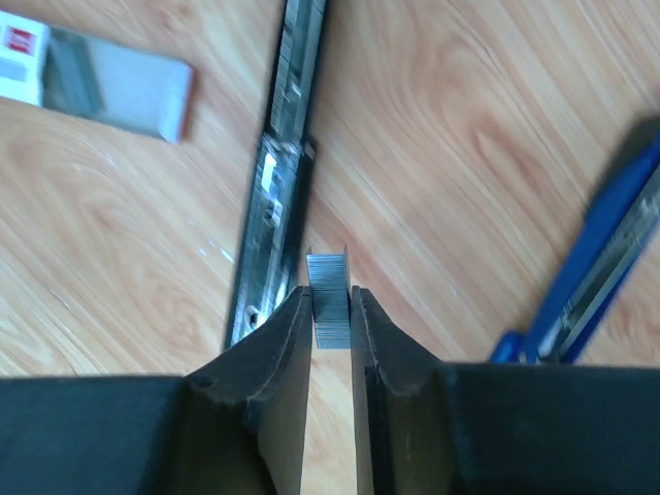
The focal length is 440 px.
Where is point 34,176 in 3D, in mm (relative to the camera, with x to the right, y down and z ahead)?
(-160, -38, 237)

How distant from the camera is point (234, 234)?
0.798 ft

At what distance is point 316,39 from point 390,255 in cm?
11.5

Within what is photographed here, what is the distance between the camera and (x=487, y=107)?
225 mm

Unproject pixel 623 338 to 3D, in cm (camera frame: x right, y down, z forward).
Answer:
(17.0, 5.3, 25.5)

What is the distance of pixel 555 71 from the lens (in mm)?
220

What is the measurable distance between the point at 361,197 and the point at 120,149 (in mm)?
130

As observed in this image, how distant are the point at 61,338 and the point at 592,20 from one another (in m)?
0.335

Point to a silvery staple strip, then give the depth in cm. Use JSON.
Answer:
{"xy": [329, 270], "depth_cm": 14.4}

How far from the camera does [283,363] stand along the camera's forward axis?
84mm

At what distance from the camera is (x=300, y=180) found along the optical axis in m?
0.213

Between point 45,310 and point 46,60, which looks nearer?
point 46,60

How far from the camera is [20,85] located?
0.692 feet

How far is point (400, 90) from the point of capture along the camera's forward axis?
223 mm

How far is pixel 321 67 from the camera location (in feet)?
0.725

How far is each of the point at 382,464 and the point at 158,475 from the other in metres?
0.037

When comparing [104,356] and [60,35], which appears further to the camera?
[104,356]

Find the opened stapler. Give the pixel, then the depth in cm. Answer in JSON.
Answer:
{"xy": [273, 196], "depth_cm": 21.0}

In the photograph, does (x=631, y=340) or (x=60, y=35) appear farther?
(x=631, y=340)
